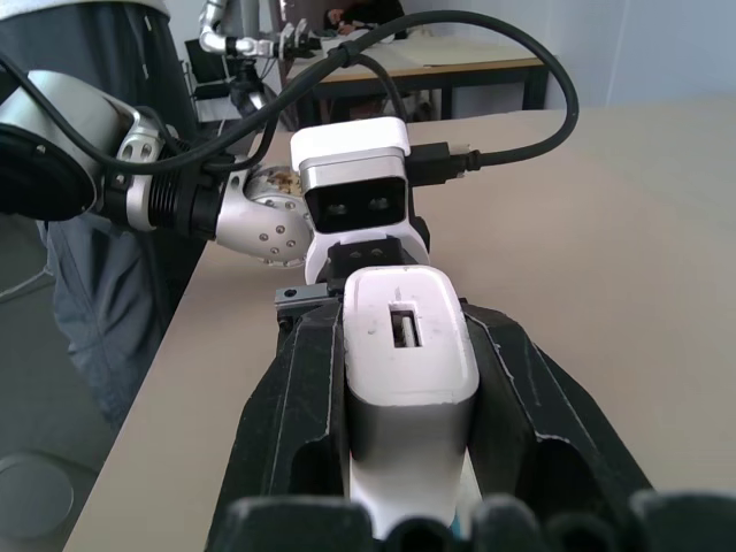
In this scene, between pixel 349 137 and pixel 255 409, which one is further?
pixel 349 137

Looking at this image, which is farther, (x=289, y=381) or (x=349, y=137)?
(x=349, y=137)

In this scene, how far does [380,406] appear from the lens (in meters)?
0.07

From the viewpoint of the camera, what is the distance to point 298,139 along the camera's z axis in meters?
0.18

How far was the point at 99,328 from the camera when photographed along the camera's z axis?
0.82 meters

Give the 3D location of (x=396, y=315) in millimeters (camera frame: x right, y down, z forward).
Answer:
(7, 8, 89)

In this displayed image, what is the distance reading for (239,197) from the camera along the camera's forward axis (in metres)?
0.29

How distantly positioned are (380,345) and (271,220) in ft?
0.73

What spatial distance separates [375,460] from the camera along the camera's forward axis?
79 millimetres

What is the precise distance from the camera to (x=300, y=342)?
75 mm

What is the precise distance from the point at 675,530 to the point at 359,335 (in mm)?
51

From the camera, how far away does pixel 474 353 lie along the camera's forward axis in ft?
0.26

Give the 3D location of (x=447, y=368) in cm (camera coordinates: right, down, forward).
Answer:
(1.4, 1.5, 7.5)

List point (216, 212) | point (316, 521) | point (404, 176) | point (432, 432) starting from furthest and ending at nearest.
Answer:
1. point (216, 212)
2. point (404, 176)
3. point (432, 432)
4. point (316, 521)

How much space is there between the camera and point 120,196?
0.898 feet

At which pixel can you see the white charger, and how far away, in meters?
[408,355], 0.077 meters

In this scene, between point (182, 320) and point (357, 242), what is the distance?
0.487 feet

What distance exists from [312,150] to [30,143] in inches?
6.59
